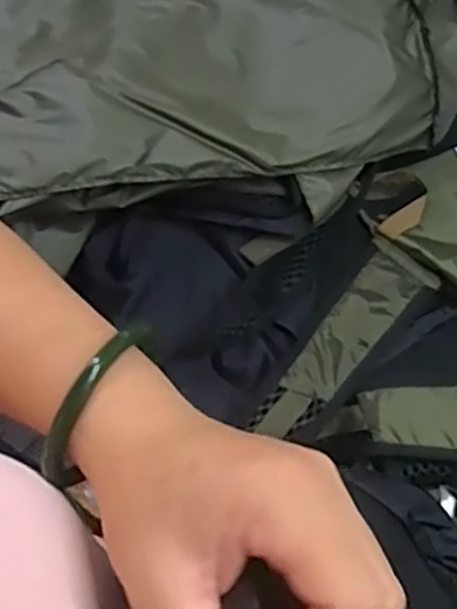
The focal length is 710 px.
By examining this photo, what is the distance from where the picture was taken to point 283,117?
1.916ft

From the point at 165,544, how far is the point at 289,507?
0.04 meters

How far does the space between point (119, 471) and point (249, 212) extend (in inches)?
15.15

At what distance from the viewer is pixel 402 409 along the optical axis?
549mm

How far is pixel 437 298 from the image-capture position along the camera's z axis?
1.942ft

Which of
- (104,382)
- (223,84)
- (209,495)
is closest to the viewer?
(209,495)

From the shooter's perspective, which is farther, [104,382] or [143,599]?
[104,382]

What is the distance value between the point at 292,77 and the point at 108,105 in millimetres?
157

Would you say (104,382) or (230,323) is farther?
(230,323)

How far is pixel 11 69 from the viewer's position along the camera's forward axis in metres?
0.56

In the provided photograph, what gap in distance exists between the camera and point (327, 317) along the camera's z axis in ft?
1.91

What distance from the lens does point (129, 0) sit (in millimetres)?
625

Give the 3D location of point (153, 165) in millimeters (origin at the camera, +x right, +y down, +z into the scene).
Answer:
(-57, -109, 551)

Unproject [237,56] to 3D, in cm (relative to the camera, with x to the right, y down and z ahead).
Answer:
(0.8, -21.3, 59.2)

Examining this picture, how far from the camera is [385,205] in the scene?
2.212 feet

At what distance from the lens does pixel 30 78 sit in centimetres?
55.4

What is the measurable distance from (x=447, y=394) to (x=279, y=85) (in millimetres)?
288

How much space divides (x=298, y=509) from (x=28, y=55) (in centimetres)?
47.0

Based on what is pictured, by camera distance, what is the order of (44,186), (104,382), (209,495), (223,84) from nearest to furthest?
(209,495) < (104,382) < (44,186) < (223,84)

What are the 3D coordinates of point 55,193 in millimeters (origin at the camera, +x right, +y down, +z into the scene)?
(-125, -83, 531)

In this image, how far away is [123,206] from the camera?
1.895ft

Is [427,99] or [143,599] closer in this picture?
[143,599]

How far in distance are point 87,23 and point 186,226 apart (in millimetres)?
198
